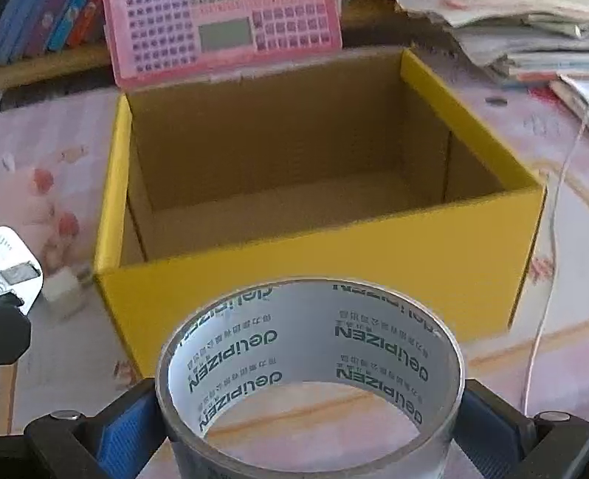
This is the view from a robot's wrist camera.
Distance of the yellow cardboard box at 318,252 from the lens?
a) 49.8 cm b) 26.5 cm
b

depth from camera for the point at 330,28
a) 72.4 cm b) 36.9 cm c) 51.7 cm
a

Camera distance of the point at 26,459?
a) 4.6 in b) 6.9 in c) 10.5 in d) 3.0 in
d

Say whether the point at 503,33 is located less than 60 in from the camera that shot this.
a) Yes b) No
a

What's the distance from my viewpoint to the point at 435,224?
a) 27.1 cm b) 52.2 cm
a

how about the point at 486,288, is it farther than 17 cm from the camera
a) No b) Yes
b

